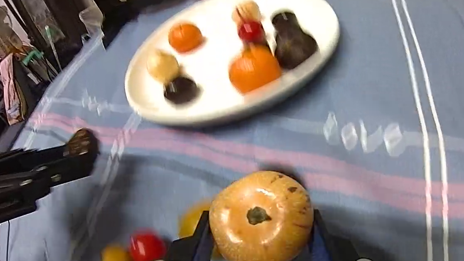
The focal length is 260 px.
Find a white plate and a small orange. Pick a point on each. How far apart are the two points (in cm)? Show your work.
White plate: pixel (308, 9), depth: about 27.1 cm
Small orange: pixel (255, 67), depth: about 20.6 cm
Offset in the image plane: about 11.9 cm
Depth offset = 27.1 - 20.6 = 6.5 cm
Straight-line distance = sqrt(offset in the image plane^2 + depth offset^2) = sqrt(11.9^2 + 6.5^2) = 13.6 cm
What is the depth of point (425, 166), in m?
0.159
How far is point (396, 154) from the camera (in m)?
0.172
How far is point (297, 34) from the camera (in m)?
0.223
